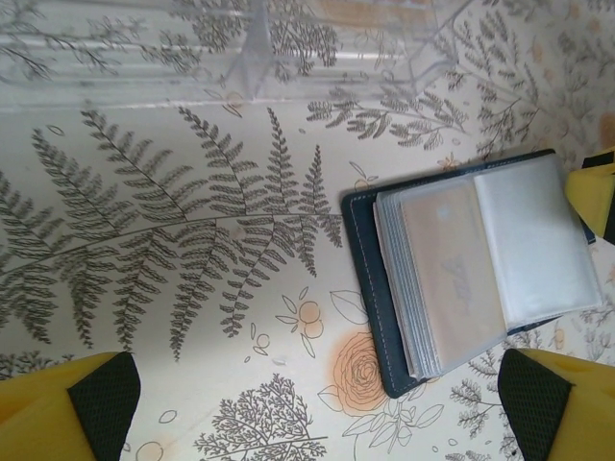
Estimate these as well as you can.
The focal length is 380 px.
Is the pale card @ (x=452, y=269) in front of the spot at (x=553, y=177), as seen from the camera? yes
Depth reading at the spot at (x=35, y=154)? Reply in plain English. Around 127 mm.
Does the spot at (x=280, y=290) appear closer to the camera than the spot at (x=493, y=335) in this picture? yes
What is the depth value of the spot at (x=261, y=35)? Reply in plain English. 169 mm from the camera.
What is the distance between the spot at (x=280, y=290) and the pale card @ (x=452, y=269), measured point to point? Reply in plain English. approx 93 mm
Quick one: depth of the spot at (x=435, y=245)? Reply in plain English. That's 191 mm.
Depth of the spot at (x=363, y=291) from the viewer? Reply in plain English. About 182 mm from the camera.
